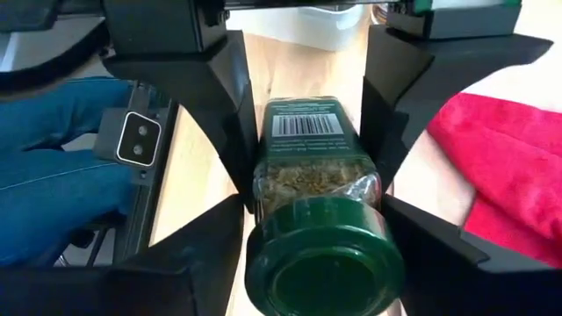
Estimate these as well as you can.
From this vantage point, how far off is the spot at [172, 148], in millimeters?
289
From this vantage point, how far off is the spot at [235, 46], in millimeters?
99
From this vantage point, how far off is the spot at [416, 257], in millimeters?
78
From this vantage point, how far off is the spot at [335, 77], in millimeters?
264
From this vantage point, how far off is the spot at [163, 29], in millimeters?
71
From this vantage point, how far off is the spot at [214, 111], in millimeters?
89
